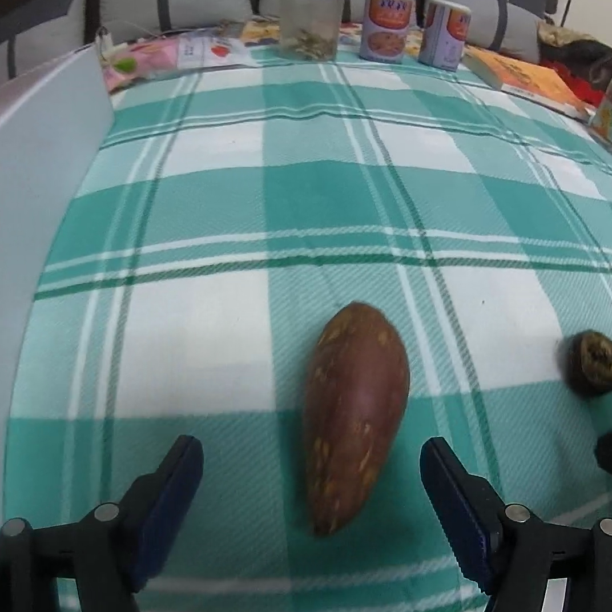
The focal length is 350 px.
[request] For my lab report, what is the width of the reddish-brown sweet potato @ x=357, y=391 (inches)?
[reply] 1.3 inches
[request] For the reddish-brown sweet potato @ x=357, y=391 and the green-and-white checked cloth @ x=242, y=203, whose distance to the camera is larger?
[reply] the green-and-white checked cloth
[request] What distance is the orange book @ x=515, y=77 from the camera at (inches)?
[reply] 14.2 inches
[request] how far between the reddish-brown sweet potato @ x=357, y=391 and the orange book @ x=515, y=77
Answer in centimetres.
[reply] 59.5 centimetres
